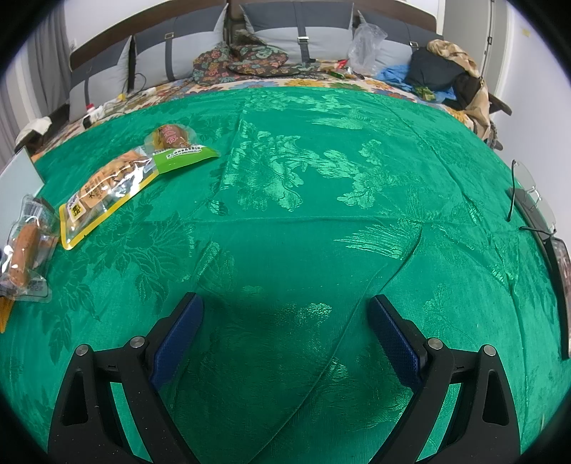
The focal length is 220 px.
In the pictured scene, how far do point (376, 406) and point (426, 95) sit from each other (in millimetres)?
1004

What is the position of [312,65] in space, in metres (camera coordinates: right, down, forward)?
(0.126, -0.728, 0.726)

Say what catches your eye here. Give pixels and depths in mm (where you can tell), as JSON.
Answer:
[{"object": "sausage pack", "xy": [25, 250]}, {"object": "green cloth", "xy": [303, 200], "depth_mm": 162}, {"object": "peanut bag", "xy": [107, 189], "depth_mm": 155}, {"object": "green-ended snack pack", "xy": [178, 146], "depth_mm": 190}]

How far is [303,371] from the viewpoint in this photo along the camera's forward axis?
0.09 meters

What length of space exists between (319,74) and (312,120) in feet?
2.17

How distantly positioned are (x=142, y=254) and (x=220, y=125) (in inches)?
7.58

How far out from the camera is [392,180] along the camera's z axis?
0.18 m

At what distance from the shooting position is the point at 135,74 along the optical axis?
75.4cm

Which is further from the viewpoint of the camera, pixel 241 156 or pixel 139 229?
pixel 241 156

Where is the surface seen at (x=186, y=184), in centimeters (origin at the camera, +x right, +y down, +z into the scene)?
(-8.5, -4.6, 17.8)

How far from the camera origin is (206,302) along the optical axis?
0.12 m

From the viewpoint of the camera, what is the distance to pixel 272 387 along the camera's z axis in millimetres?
89

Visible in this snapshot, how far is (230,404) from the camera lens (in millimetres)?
82

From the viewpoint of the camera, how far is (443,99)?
0.65 m

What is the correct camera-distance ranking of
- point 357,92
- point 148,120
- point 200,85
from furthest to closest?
point 200,85 → point 357,92 → point 148,120

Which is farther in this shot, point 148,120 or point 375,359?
point 148,120

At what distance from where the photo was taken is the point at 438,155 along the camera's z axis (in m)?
0.22

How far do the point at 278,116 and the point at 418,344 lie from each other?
282mm
